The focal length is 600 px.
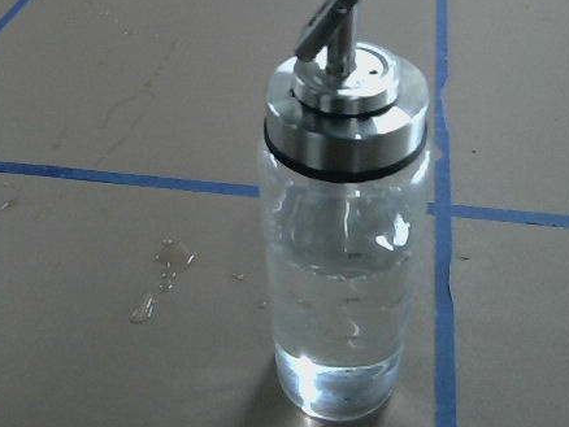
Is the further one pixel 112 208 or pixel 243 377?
pixel 112 208

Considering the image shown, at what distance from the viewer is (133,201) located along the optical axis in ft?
1.27

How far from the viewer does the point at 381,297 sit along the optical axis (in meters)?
0.22

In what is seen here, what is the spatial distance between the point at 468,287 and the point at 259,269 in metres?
0.12

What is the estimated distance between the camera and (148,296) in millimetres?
335

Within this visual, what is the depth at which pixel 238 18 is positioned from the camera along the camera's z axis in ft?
1.78

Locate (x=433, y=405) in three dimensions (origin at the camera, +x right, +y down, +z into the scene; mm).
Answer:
(70, 91, 288)

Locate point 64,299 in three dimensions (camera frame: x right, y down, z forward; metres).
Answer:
(-0.123, 0.048, 0.336)

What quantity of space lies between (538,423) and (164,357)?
0.598 feet

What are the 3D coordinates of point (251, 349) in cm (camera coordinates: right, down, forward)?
(-1.7, 7.0, 31.1)

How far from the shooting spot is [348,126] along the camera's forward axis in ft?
0.58

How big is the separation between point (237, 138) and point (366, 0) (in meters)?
0.23

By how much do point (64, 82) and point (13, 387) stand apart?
26.9 centimetres

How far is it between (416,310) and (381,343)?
0.270ft

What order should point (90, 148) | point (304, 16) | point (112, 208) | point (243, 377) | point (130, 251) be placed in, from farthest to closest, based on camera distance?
1. point (304, 16)
2. point (90, 148)
3. point (112, 208)
4. point (130, 251)
5. point (243, 377)

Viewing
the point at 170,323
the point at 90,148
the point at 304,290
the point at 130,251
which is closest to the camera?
the point at 304,290

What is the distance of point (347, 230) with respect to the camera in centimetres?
20.1

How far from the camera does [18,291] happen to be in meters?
0.34

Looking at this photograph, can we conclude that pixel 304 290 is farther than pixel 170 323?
No

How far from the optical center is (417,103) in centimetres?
18.6

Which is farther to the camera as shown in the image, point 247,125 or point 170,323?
point 247,125

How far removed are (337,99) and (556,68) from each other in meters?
0.37

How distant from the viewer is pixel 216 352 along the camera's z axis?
0.31 meters
